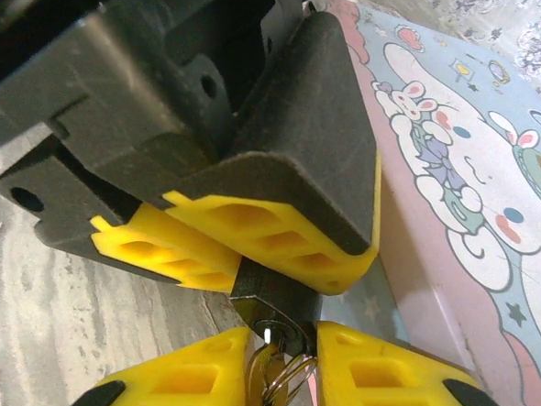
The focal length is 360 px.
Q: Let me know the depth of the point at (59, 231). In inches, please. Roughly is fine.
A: 3
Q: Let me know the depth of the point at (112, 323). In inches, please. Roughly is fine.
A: 5
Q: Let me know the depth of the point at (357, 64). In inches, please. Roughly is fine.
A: 5
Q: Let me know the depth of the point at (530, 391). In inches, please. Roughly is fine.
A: 3
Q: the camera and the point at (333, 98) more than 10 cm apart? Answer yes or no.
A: No
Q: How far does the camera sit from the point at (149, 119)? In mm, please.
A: 39
